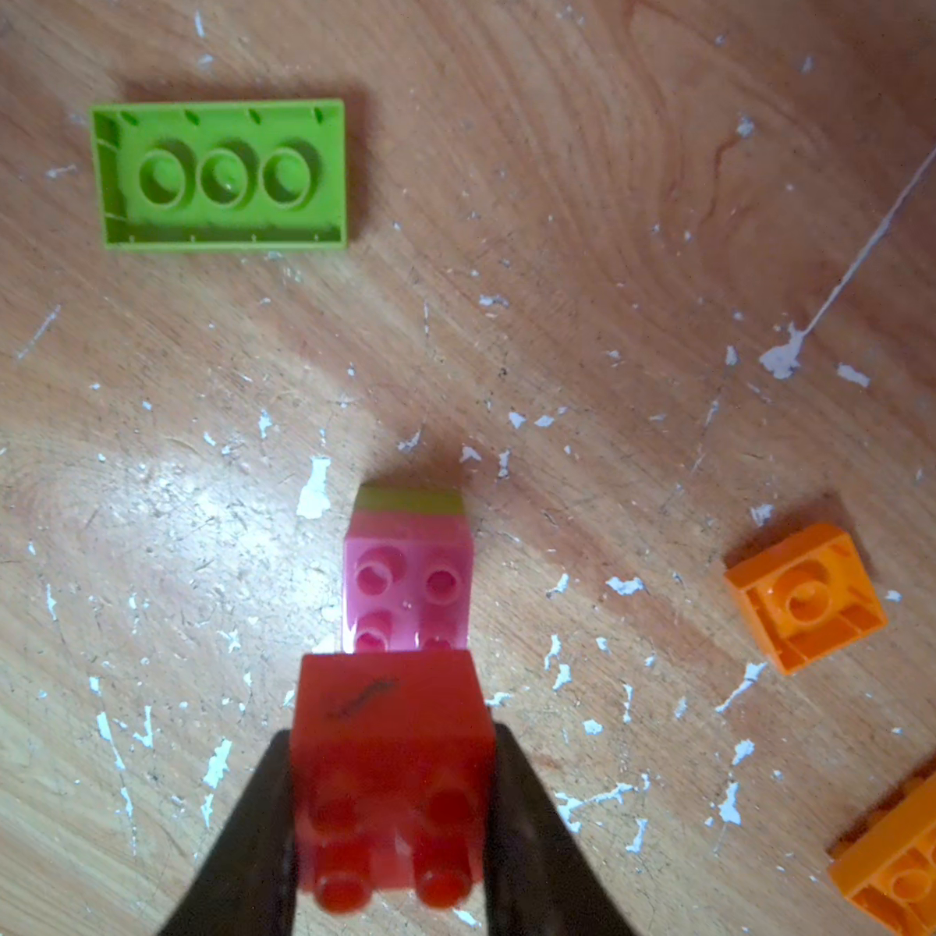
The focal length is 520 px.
Stretching a string straight from the camera to each, which of the small orange brick located at <805, 593> or the small red lego brick located at <394, 732> needs less string? The small red lego brick
Suppose the robot picks up the small red lego brick located at <394, 732>, then the small orange brick located at <805, 593>. Which way does its hand move between the picks, left or right? Right
Assuming the lens faces south, is the small orange brick located at <805, 593> west or east of the small red lego brick located at <394, 732>? West
